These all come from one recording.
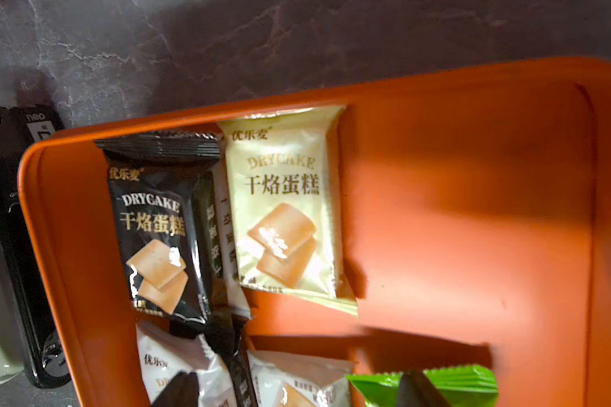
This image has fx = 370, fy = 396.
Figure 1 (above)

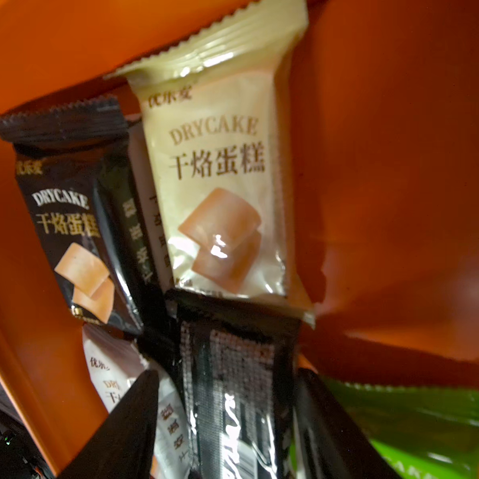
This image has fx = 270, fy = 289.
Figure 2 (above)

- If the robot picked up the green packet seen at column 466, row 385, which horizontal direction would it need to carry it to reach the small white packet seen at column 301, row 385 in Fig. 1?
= left
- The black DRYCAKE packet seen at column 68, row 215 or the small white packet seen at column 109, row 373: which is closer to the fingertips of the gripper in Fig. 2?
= small white packet
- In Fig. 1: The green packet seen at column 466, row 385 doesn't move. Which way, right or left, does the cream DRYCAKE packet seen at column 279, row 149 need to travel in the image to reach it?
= right
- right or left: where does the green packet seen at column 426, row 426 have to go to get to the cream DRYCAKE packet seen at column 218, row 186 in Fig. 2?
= left
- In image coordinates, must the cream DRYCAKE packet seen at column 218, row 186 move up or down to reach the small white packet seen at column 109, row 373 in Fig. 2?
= down
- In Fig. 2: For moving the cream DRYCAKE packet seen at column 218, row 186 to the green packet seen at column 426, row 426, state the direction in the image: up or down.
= down
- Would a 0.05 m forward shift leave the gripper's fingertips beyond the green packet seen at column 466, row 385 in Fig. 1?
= yep
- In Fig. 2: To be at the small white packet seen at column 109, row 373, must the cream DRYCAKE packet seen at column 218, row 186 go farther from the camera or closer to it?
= farther
